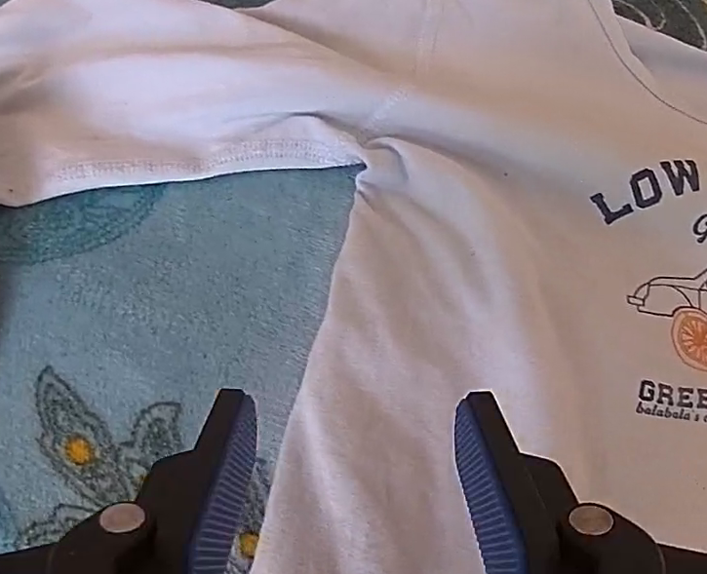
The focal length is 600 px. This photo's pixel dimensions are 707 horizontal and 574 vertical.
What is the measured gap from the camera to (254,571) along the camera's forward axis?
0.491ft

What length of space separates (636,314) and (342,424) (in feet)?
0.366

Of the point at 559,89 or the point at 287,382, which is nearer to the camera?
the point at 287,382

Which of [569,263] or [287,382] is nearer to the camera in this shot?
[287,382]

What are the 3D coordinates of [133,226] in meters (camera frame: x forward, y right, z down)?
(0.199, -0.077, -0.020)

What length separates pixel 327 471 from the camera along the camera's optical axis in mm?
164

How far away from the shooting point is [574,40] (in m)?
0.247

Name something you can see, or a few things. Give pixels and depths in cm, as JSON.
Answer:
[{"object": "shirt", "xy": [533, 261], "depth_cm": 20.2}, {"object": "bed", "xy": [165, 302], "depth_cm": 18.7}]

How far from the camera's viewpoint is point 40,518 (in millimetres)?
151

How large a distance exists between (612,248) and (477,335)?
0.222 feet

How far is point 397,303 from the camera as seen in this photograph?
0.193 metres

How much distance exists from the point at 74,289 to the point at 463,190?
0.453 feet

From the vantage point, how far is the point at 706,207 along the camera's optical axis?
0.206 meters

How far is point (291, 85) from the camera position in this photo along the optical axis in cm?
20.8

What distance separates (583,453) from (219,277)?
130 millimetres

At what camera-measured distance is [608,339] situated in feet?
0.630

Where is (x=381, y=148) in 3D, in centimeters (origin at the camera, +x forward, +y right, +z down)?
(21.1, 1.0, -5.0)

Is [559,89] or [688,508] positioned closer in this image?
[688,508]
